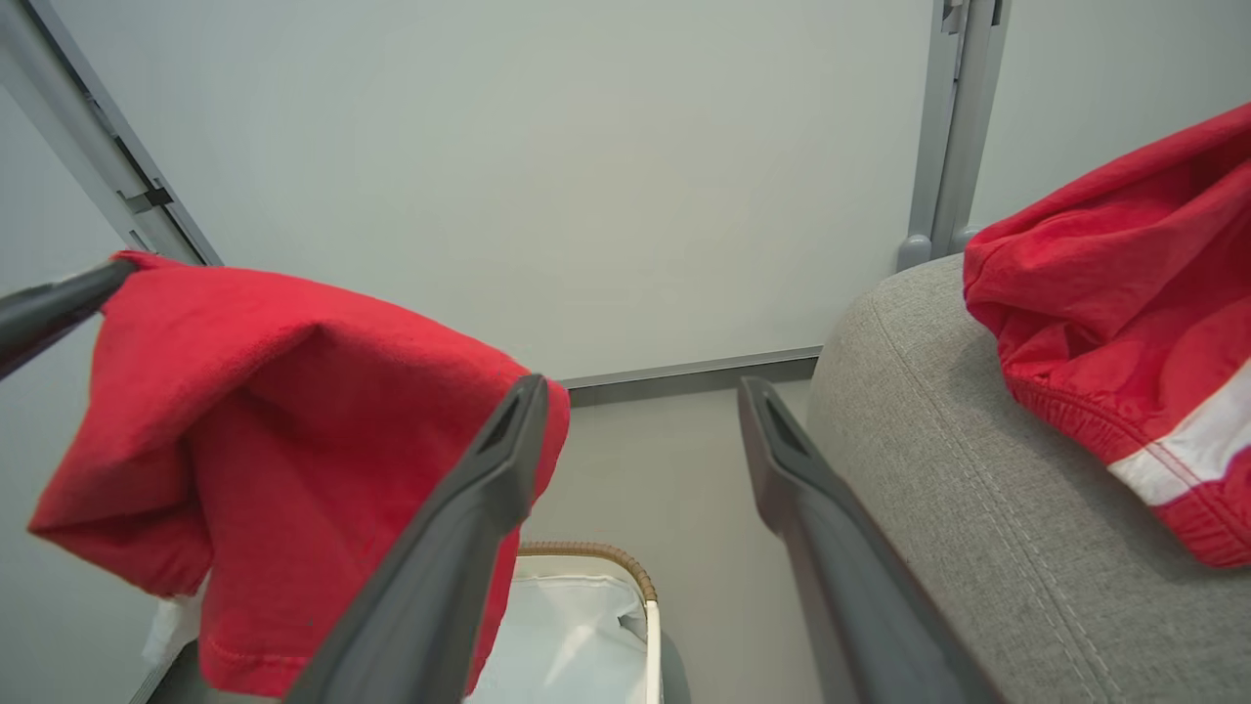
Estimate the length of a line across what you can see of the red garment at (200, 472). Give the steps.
Physical span: about 12.3 cm
Edges: (121, 577), (340, 288)
Span in pixels = sqrt((340 - 121)^2 + (577 - 288)^2) = 363 px
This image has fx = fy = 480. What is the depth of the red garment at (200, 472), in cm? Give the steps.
Depth = focal length * physical span / span in pixels = 480 * 12.3 / 363 = 16.3 cm
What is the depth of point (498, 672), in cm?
44.7
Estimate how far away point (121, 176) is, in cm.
54.3
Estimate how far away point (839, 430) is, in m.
0.349
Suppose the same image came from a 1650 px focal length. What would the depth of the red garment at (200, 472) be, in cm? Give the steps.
Depth = focal length * physical span / span in pixels = 1650 * 12.3 / 363 = 55.9 cm
